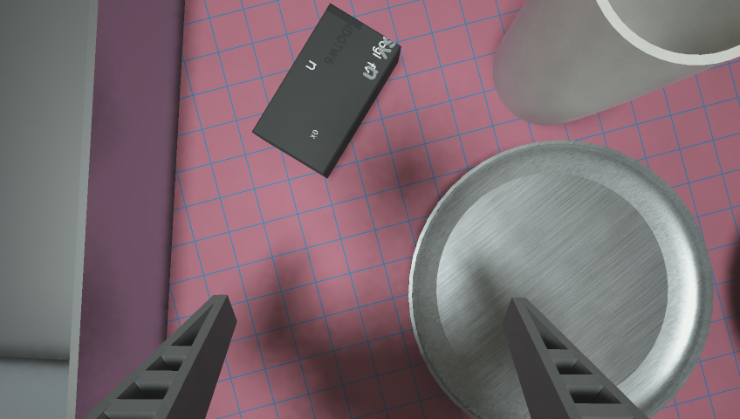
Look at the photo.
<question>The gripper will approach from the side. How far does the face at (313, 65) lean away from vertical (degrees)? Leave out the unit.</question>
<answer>90</answer>
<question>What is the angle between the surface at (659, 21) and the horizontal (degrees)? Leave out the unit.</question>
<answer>88</answer>
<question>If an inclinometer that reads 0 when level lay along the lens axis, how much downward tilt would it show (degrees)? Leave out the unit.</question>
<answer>90</answer>
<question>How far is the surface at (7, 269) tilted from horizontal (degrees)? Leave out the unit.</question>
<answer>0</answer>
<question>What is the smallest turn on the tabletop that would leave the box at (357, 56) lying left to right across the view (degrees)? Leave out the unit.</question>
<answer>59</answer>
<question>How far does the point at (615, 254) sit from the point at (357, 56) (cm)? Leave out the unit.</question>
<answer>16.7</answer>
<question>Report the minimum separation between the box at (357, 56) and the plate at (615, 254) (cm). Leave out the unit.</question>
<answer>5.5</answer>
